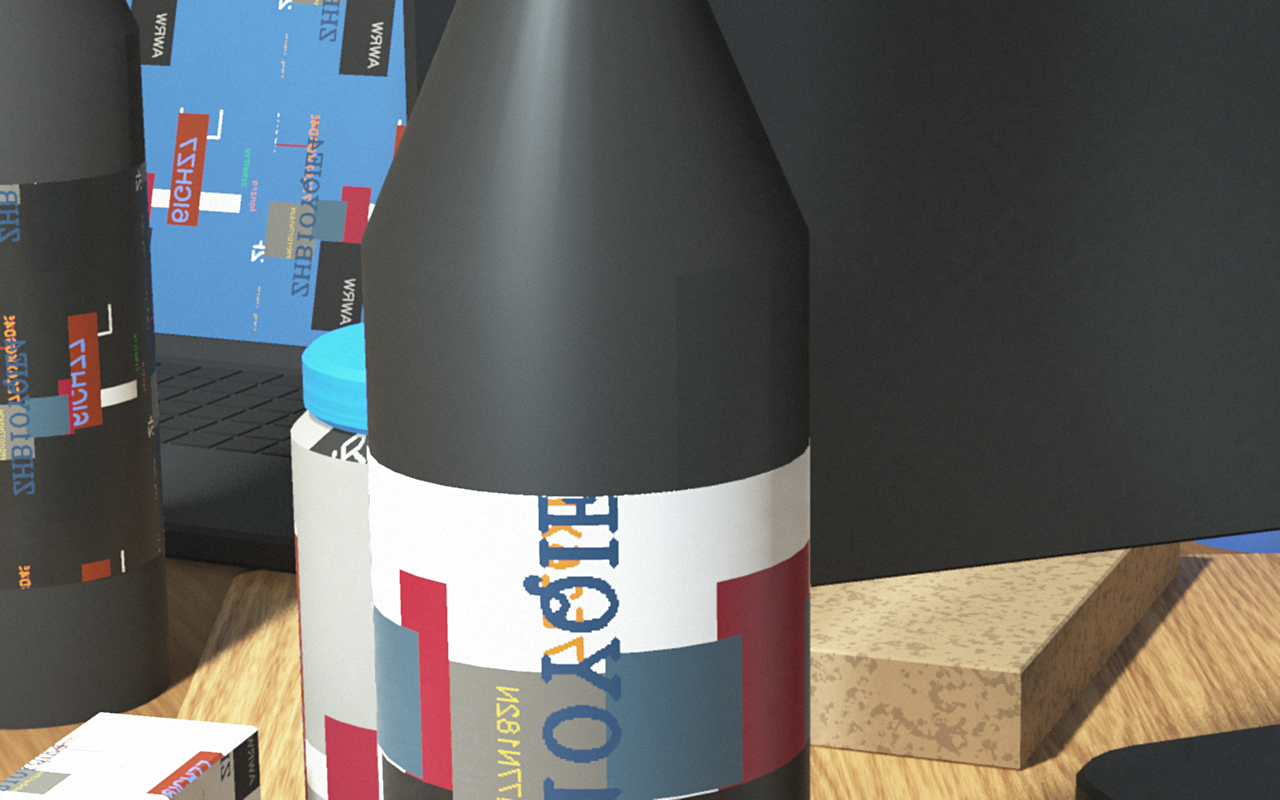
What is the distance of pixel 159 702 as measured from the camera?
87.6 centimetres

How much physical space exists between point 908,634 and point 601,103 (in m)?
0.361

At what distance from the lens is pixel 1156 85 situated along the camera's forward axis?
0.662 m

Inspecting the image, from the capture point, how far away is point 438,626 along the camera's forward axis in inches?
20.34

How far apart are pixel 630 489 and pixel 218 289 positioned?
77.3 centimetres

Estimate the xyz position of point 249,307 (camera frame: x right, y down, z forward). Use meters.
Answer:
(-0.156, -0.037, 1.248)

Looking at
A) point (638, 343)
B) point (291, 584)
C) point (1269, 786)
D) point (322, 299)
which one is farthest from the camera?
point (322, 299)

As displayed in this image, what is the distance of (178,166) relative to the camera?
126.7cm

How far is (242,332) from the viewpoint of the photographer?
124.9 centimetres

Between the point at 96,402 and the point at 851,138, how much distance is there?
284 millimetres

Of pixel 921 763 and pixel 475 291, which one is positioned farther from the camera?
pixel 921 763

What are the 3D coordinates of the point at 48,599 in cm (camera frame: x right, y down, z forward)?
(-16.0, 5.4, 84.8)

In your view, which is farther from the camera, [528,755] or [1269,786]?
[1269,786]

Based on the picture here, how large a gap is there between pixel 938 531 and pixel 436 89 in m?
0.197

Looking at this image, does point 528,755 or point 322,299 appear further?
point 322,299

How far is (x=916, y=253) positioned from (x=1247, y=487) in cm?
10.0

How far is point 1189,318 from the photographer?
0.677 m

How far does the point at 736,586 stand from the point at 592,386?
0.143 feet

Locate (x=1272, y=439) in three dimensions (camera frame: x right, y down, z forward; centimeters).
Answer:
(14.0, 0.9, 69.1)

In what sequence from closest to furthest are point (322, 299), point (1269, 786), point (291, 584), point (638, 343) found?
point (638, 343) → point (1269, 786) → point (291, 584) → point (322, 299)

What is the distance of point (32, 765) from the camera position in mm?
694

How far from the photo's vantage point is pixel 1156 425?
26.75 inches

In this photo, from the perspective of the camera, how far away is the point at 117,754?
0.701m
